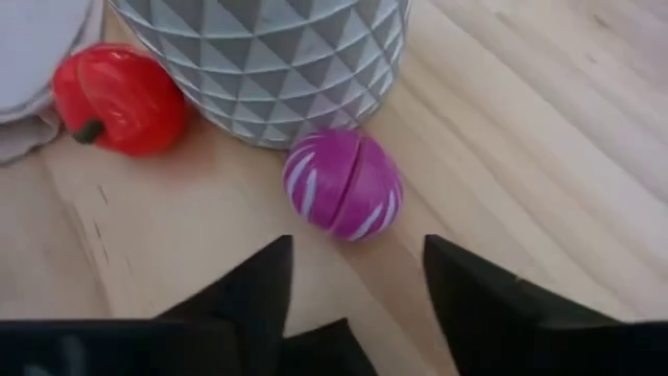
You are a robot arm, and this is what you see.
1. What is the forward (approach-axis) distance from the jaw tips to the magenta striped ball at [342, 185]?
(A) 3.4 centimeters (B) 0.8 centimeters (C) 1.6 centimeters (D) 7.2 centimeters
(A)
